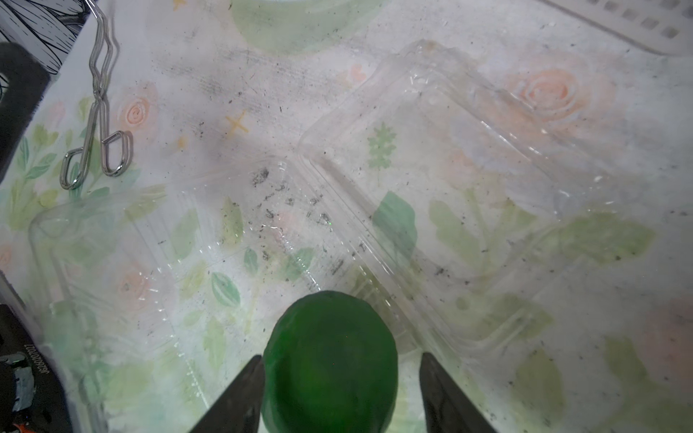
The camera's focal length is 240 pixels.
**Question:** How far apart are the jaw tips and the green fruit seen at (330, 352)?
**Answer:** 0.6 inches

